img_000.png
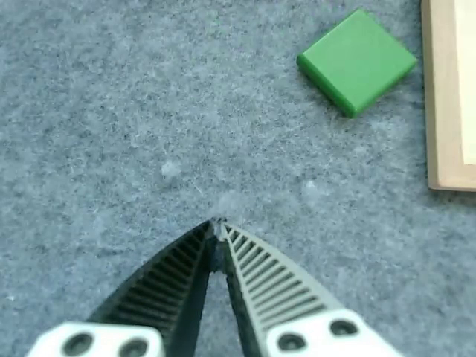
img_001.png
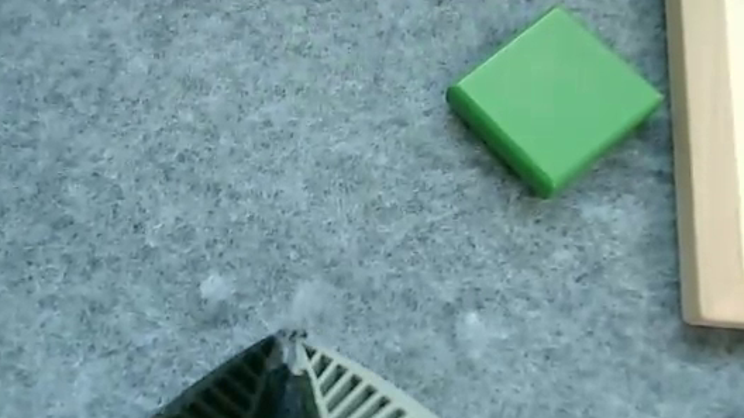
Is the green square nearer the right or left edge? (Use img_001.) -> right
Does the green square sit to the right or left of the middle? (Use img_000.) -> right
